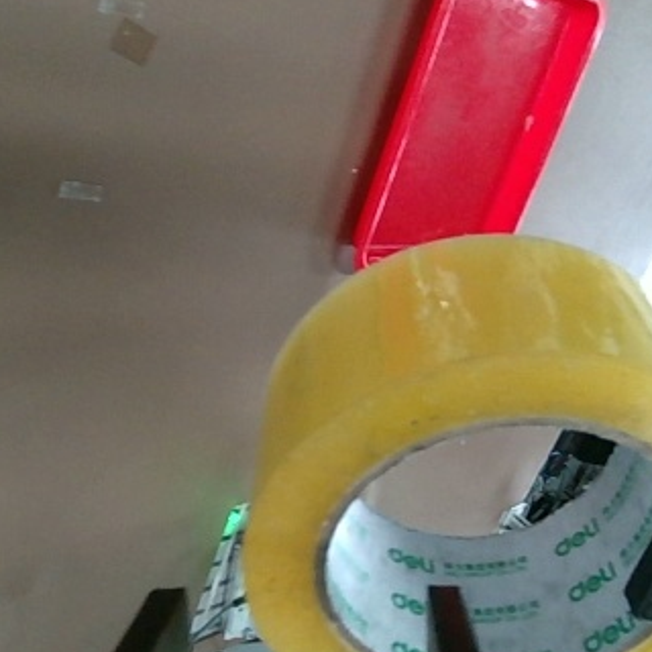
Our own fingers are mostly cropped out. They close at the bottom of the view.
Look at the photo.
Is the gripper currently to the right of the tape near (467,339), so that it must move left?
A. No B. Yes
A.

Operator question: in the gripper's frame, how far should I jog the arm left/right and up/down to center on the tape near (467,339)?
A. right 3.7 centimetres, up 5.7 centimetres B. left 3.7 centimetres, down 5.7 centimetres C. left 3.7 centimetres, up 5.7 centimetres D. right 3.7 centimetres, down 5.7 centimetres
A.

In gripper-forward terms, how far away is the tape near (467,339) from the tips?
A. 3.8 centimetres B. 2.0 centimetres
A.

